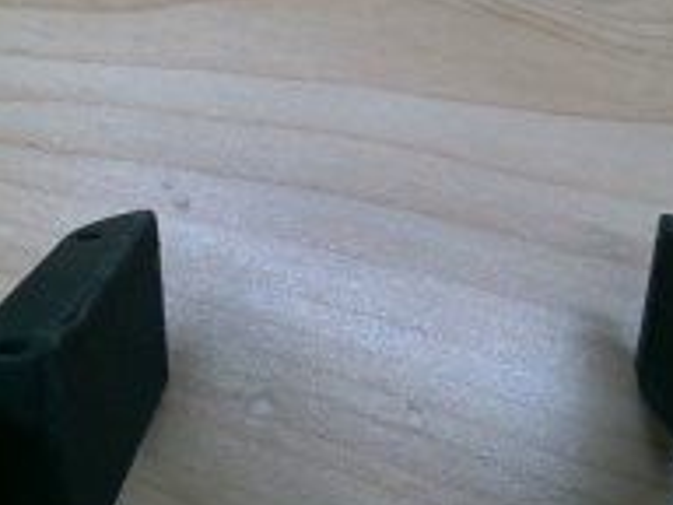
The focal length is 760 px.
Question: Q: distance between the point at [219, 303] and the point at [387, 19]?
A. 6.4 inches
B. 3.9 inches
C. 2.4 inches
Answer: C.

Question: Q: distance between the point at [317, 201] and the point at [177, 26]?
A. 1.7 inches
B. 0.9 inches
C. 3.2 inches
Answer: A.

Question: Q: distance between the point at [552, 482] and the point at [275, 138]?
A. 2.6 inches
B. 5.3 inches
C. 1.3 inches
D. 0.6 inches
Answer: A.

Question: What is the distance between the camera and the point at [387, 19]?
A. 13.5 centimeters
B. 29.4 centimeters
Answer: A.

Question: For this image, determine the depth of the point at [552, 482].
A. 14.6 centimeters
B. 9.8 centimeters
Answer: B.

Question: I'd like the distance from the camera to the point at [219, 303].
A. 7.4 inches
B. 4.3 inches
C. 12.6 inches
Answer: B.

